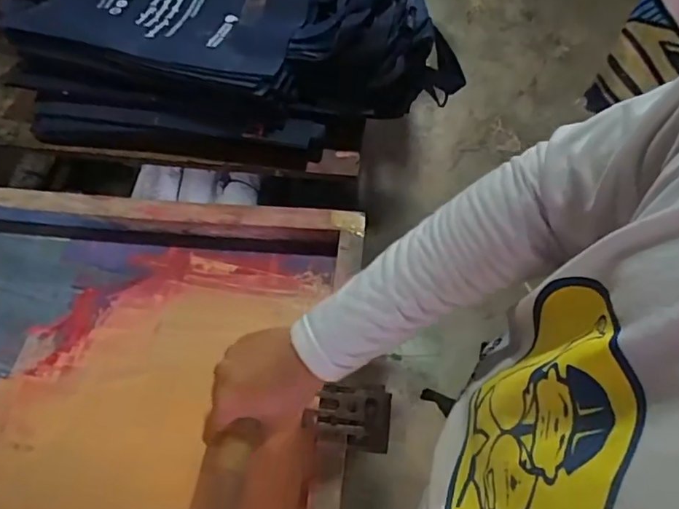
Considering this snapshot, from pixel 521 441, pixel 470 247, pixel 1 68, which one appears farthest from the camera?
pixel 1 68

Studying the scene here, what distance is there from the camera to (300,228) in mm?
662

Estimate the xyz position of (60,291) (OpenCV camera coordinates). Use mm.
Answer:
(-332, 43, 672)

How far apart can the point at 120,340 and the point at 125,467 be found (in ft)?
0.45

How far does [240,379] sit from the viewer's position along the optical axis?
1.572 feet

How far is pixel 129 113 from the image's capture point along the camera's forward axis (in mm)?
736

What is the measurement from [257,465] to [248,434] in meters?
0.07

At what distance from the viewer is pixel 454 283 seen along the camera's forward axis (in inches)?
17.29

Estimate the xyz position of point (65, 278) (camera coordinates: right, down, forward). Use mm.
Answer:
(-330, 27, 679)

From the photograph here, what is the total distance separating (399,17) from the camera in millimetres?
717

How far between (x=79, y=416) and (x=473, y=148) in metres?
1.64

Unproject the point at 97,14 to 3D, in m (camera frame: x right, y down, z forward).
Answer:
(-0.362, -0.362, 0.810)

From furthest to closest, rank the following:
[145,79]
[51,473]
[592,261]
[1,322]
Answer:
[145,79]
[1,322]
[51,473]
[592,261]

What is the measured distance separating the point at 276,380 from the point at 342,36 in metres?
0.49

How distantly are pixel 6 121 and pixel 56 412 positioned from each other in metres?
0.45

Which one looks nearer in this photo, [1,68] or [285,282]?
[285,282]

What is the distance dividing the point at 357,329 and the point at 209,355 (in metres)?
0.24

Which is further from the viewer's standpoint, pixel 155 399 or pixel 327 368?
pixel 155 399

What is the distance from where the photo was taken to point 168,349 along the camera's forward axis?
2.087 ft

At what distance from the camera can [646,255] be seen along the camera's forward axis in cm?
25.0

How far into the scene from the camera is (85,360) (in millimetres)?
631

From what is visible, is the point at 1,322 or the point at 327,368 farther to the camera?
the point at 1,322

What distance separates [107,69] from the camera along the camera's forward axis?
751mm
